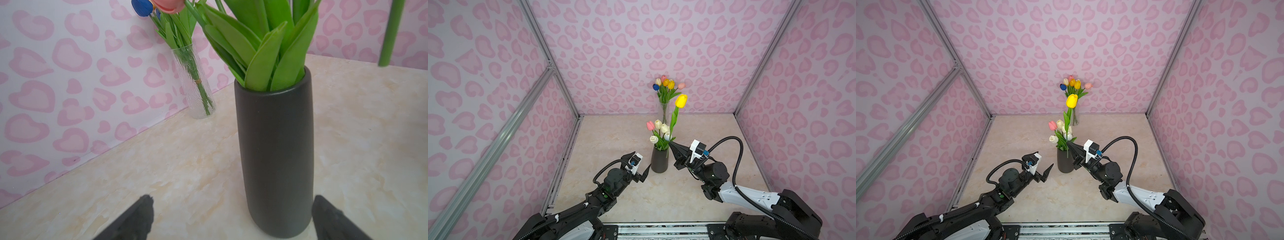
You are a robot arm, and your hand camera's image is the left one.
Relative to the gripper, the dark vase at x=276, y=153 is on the right.
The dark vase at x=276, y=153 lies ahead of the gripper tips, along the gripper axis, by 5.7 cm.
